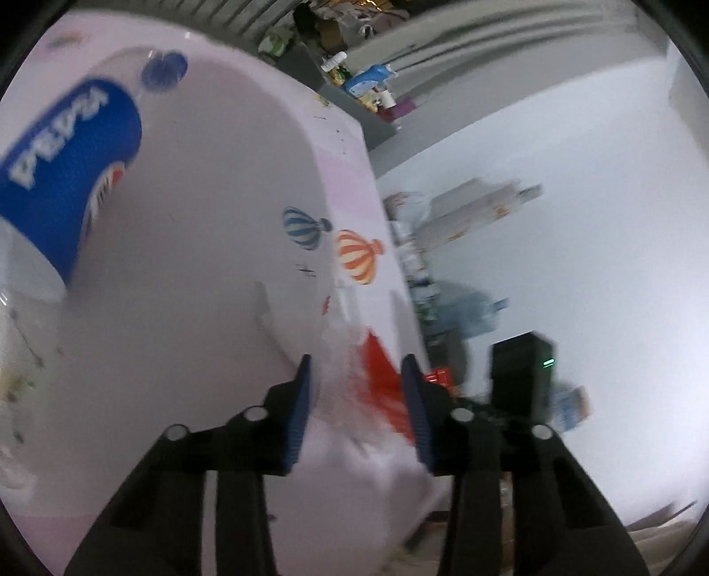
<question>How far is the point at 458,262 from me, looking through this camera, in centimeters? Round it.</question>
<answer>173 cm</answer>
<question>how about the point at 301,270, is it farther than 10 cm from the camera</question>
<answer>Yes</answer>
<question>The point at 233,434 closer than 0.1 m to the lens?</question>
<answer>Yes</answer>
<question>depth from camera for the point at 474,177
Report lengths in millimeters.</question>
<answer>1597 mm</answer>
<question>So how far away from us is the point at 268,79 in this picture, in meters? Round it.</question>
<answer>0.28 m</answer>
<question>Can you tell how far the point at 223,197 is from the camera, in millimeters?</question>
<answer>177 mm</answer>
